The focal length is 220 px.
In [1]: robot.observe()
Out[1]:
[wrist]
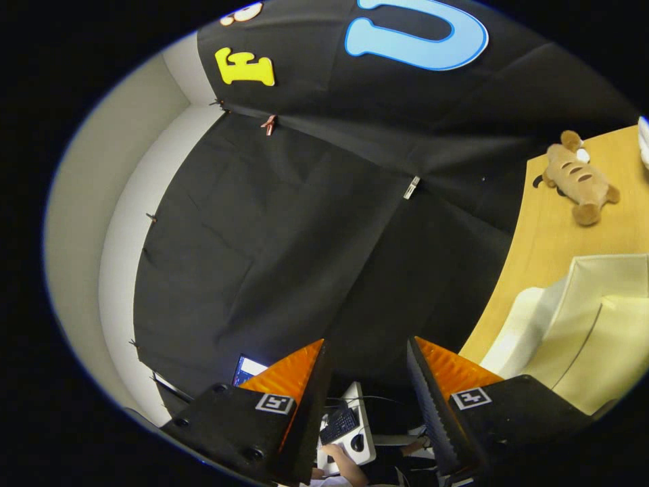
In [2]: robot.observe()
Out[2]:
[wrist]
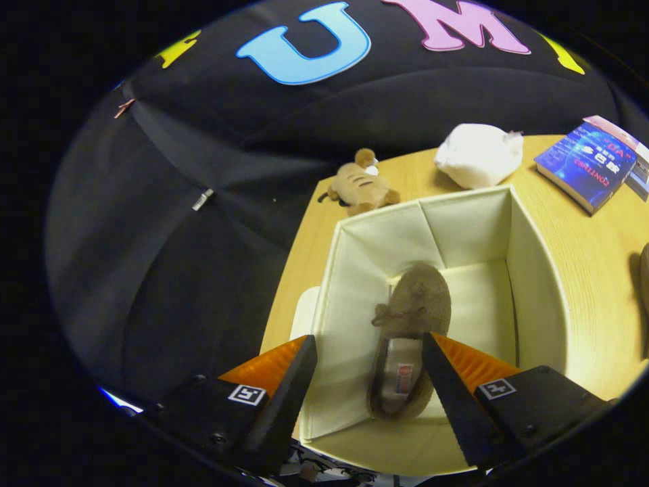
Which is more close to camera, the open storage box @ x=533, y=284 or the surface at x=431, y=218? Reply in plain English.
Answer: Of the open storage box @ x=533, y=284 and the surface at x=431, y=218, the camera is closer to the open storage box @ x=533, y=284.
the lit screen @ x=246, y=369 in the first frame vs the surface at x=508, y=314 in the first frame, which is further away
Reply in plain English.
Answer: Between the surface at x=508, y=314 in the first frame and the lit screen @ x=246, y=369 in the first frame, the one that lies farther from the camera is the lit screen @ x=246, y=369 in the first frame.
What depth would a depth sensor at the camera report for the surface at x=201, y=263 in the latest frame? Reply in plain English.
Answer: The range from the camera to the surface at x=201, y=263 in the latest frame is 73.2 cm.
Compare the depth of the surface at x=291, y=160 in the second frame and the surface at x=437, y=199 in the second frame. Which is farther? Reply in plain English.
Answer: In terms of distance to the camera, between the surface at x=291, y=160 in the second frame and the surface at x=437, y=199 in the second frame the larger belongs to the surface at x=291, y=160 in the second frame.
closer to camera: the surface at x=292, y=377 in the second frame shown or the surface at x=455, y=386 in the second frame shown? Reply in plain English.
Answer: From the camera's viewpoint, the closer of the surface at x=292, y=377 in the second frame shown and the surface at x=455, y=386 in the second frame shown is the surface at x=455, y=386 in the second frame shown.
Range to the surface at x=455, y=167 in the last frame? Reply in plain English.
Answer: Seen from the camera, the surface at x=455, y=167 in the last frame lies at a depth of 30.6 cm.
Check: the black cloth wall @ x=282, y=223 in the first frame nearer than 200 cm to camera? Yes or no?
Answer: yes
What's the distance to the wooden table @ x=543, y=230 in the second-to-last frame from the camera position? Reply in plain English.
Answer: Relative to the camera, the wooden table @ x=543, y=230 in the second-to-last frame sits at a depth of 30.1 cm.
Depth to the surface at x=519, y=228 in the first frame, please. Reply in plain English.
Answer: The range from the camera to the surface at x=519, y=228 in the first frame is 39.4 cm.
